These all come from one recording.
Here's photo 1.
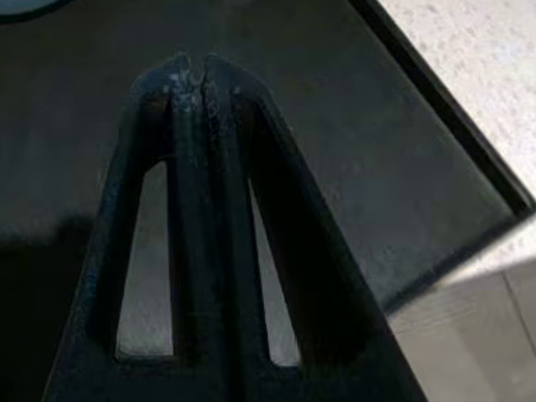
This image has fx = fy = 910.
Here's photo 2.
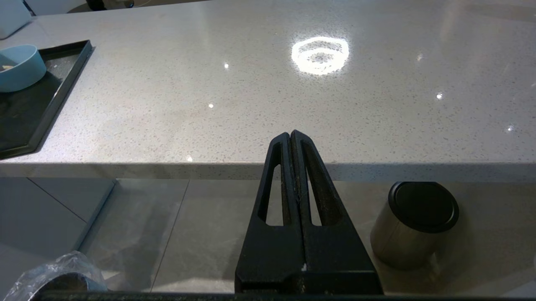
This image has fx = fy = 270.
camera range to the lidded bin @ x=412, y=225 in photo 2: 791 mm.
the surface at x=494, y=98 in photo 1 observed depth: 450 mm.
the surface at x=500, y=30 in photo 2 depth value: 481 mm.
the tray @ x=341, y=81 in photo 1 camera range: 428 mm.
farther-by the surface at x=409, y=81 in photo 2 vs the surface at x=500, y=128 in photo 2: 78 mm.
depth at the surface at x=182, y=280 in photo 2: 1037 mm.
